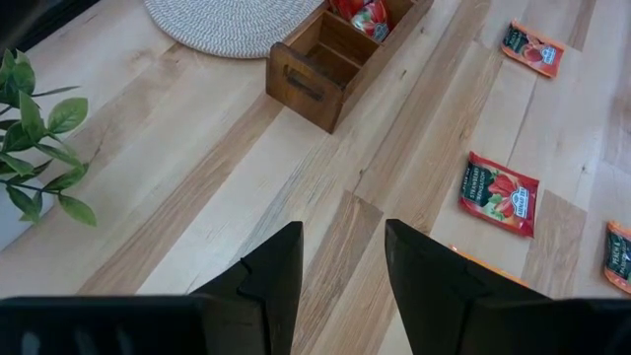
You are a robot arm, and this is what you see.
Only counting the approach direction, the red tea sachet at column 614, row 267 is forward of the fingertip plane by 0.152 metres.
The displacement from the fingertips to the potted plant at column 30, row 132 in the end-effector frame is 0.172 metres left, 0.020 metres up and 0.079 metres forward.
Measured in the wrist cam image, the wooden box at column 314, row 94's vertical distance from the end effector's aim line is 0.031 metres up.
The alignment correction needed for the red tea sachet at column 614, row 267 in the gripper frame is 0.264 metres right and 0.120 metres down.
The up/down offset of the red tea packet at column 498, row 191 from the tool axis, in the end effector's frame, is 0.058 metres down.
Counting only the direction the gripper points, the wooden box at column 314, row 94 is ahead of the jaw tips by 0.187 metres.
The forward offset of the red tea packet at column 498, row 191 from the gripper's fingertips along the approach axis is 0.186 metres.
